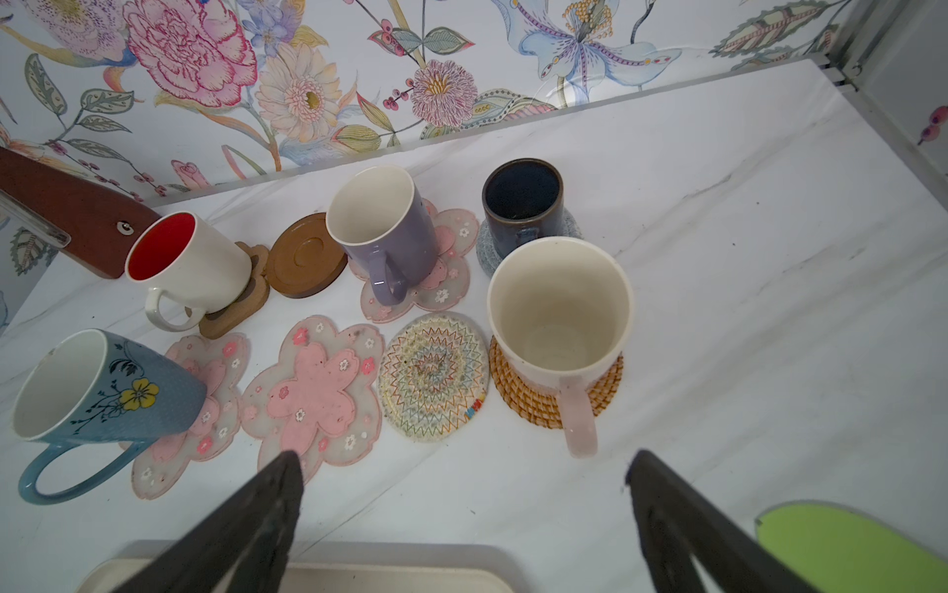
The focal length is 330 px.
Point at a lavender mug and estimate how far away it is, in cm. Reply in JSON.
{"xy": [360, 221], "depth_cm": 33.3}
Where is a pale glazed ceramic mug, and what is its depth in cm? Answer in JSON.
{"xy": [189, 264], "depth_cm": 33.8}
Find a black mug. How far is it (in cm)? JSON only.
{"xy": [521, 196], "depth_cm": 29.6}
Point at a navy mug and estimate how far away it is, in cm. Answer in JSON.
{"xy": [103, 390], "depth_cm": 25.7}
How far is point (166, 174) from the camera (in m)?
0.560
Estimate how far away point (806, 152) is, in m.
0.310
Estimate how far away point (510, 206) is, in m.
0.301
